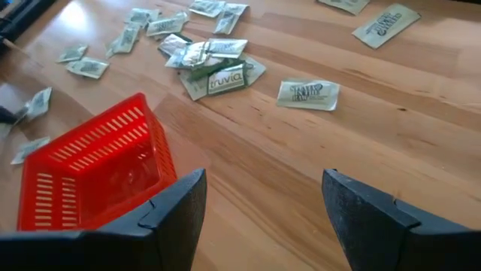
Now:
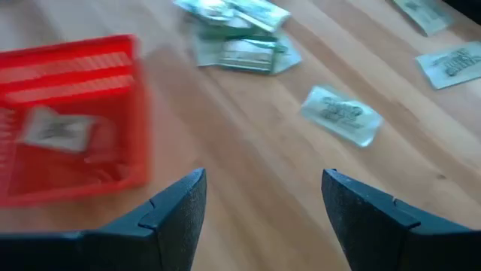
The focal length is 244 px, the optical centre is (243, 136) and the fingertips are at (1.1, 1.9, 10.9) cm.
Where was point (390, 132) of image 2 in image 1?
[349, 91]
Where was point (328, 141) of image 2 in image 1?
[303, 117]
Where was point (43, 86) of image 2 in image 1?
[89, 152]
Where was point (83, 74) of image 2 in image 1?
[115, 133]
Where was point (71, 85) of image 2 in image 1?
[108, 145]
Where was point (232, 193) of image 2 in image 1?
[243, 180]
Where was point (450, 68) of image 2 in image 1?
[380, 30]
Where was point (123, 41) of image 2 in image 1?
[135, 97]
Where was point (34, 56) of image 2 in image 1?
[78, 132]
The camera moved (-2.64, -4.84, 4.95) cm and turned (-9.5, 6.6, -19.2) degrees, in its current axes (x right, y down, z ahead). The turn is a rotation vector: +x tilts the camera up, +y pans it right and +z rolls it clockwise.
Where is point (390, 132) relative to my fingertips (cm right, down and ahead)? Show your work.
Same point in image 1: (349, 91)
Lens distortion: small
With the camera's turn undone = (349, 91) rotated by (9.5, -6.6, 19.2) degrees = (336, 84)
Shift in x = 336 - 390 = -54 px
Pixels from centre = 336 - 243 = 93 px
Depth = (focal length * move right - pixels from centre * move ahead) / shift = (244 * (-2.64) - 93 * 4.95) / (-54) = (-644.16 - 460.35) / (-54) = -1104.51 / (-54) = 20.5 cm
Right of the camera = (x - centre x) * depth / focal length = (390 - 243) * 20.5 / 244 = 12.4 cm
Down from the camera = (y - centre y) * depth / focal length = (132 - 136) * 20.5 / 244 = -0.3 cm
Offset = (right, down, depth) - fingertips = (12.4, -0.3, 20.5) - (1.1, 1.9, 10.9) = (11.3, -2.2, 9.6) cm
Would the fingertips close on that exact spot? no
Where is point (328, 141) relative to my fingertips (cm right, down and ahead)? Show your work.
Same point in image 1: (303, 117)
Lens distortion: small
With the camera's turn undone = (303, 117) rotated by (9.5, -6.6, 19.2) degrees = (285, 93)
Shift in y = 93 - 141 = -48 px
Pixels from centre = 93 - 136 = -43 px
Depth = (focal length * move down - pixels from centre * move ahead) / shift = (244 * (-4.84) - (-43) * 4.95) / (-48) = (-1180.96 - (-212.85)) / (-48) = -968.11 / (-48) = 20.2 cm
Right of the camera = (x - centre x) * depth / focal length = (328 - 243) * 20.2 / 244 = 7.0 cm
Down from the camera = (y - centre y) * depth / focal length = (141 - 136) * 20.2 / 244 = 0.4 cm
Offset = (right, down, depth) - fingertips = (7.0, 0.4, 20.2) - (1.1, 1.9, 10.9) = (5.9, -1.5, 9.3) cm
Would the fingertips close on that exact spot? no
